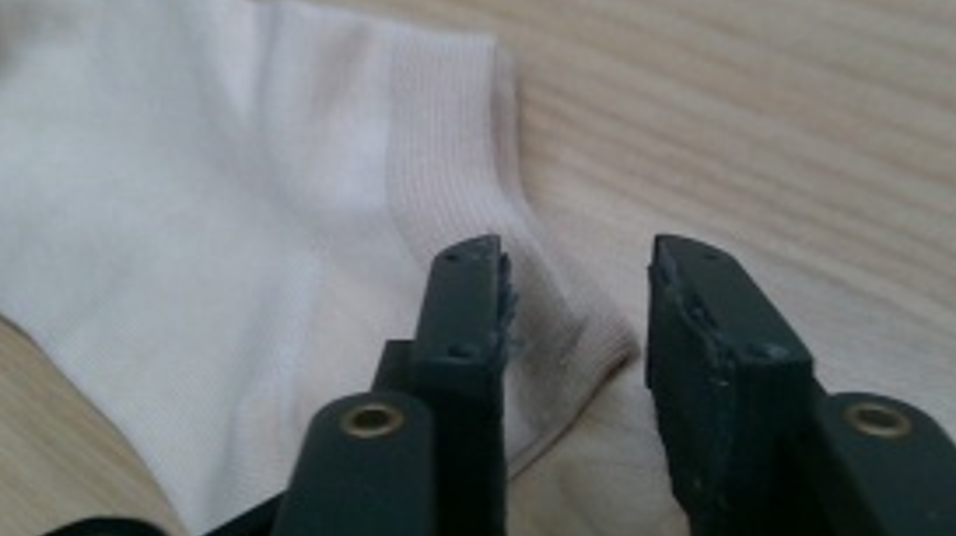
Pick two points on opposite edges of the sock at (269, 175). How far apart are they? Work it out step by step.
Actual span: about 9.5 cm
Endpoints: (75, 385), (409, 25)
Apparent span = sqrt((409 - 75)^2 + (385 - 25)^2) = 491 px
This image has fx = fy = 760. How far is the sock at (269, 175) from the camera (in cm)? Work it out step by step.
Distance from the camera = focal length * actual span / apparent span = 760 * 9.5 / 491 = 14.7 cm
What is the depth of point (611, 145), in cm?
13.8
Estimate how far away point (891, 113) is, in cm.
12.7
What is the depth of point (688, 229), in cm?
12.7
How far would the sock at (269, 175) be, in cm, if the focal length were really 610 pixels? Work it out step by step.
Distance from the camera = focal length * actual span / apparent span = 610 * 9.5 / 491 = 11.8 cm
